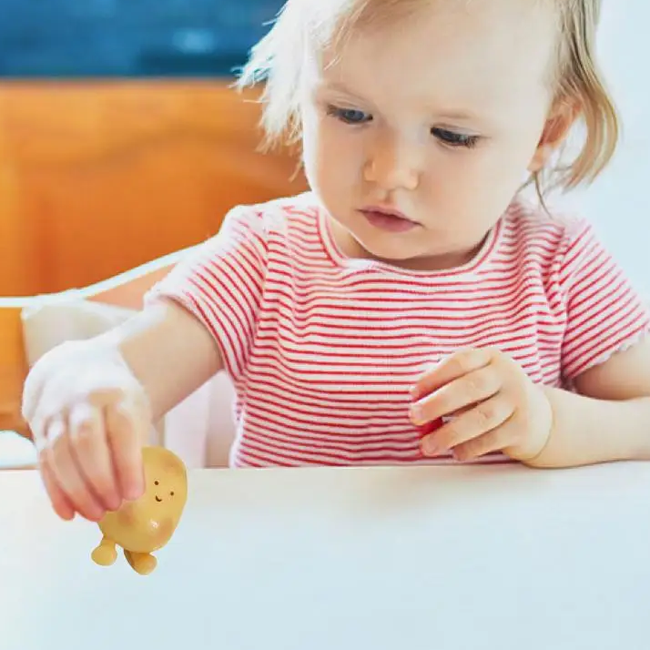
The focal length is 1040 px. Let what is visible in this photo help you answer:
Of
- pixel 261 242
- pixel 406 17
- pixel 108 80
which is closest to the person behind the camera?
pixel 406 17

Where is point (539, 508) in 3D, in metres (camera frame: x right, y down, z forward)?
(0.12, 0.10, 0.58)

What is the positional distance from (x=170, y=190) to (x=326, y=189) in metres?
1.52

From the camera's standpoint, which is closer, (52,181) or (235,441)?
(235,441)

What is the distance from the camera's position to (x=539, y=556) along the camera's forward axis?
0.53 metres

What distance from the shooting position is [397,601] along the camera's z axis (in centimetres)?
49

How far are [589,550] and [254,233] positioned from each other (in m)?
0.39

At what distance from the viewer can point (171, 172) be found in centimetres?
219

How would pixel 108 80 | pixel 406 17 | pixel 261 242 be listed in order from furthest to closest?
1. pixel 108 80
2. pixel 261 242
3. pixel 406 17

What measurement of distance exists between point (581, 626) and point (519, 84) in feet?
1.21

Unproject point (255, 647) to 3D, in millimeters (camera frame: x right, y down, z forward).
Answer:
(-30, 141, 453)

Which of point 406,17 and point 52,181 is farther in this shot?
point 52,181

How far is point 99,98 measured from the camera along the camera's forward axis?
212 centimetres

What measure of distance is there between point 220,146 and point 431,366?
4.86 ft

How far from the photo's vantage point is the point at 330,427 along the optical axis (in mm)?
784

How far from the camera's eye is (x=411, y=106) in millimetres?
657

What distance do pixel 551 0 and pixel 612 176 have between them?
659 millimetres

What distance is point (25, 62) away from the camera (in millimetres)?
2093

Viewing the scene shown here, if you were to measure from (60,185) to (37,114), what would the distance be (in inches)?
6.0

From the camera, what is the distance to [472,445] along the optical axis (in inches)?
24.9

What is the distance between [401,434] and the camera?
0.78m

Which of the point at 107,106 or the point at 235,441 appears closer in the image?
the point at 235,441

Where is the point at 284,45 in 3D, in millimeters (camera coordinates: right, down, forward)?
(-31, -214, 802)
